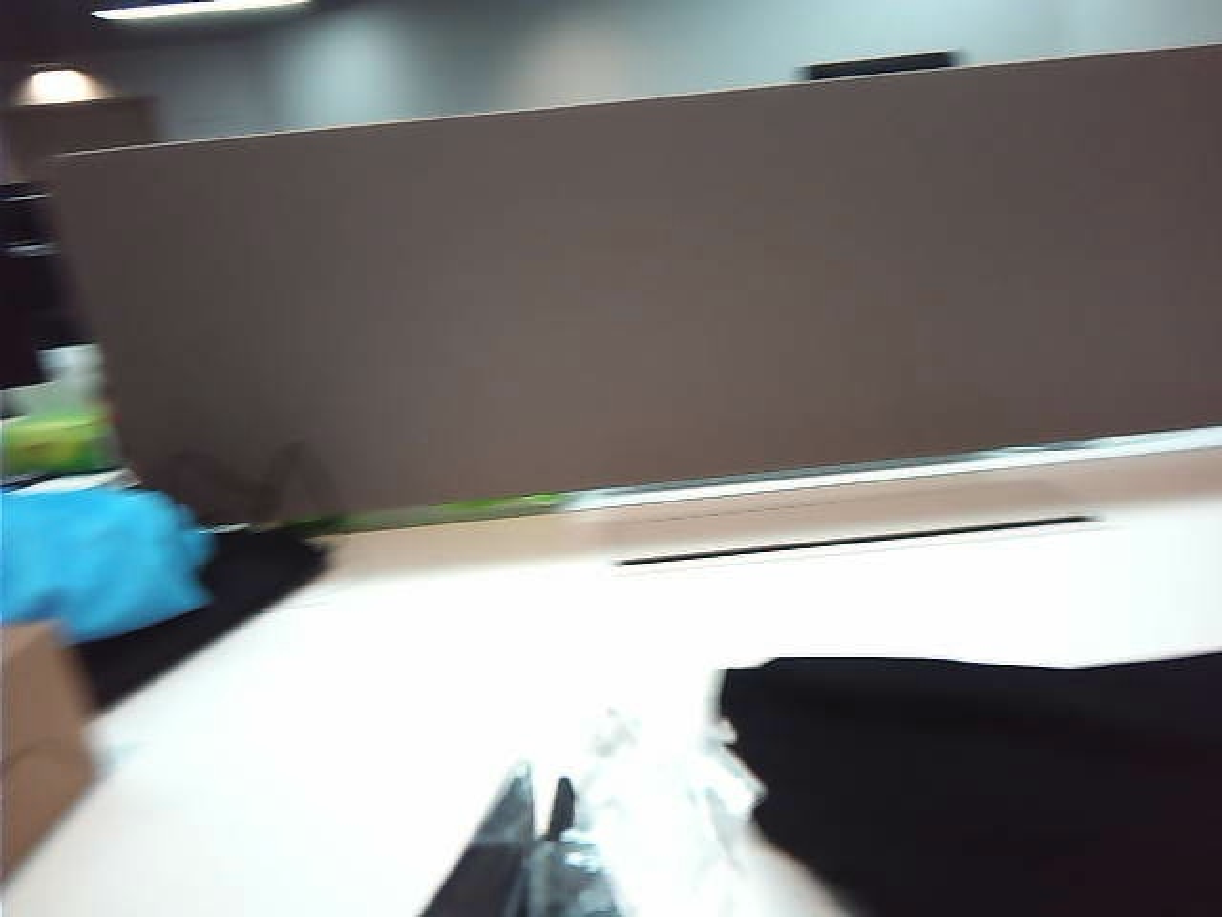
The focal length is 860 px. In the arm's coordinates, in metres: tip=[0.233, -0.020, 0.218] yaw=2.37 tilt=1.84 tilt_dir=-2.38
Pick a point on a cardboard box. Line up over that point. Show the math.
Cardboard box: pixel (41, 738)
Where the gripper would land: below the image
Error right in the image ≈ -0.295 m
Error up in the image ≈ 0.299 m
Image right, in the arm's axes = (cos(yaw), sin(yaw)) = (cos(2.37), sin(2.37)) = (-0.717, 0.697)
Image up, in the arm's axes = (-sin(yaw), cos(yaw)) = (-0.697, -0.717)
Move = error right × image right + error up × image up = -0.295 × (-0.717, 0.697) + 0.299 × (-0.697, -0.717) = (0.003, -0.420) m
Target = tip + move = (0.233, -0.020) + (0.003, -0.420) = (0.236, -0.440) m
Distance to move = √(0.003² + (-0.420)²) = 0.420 m
Lined up before moving (within 0.02 m)? 0.420 ≥ 0.02, so no
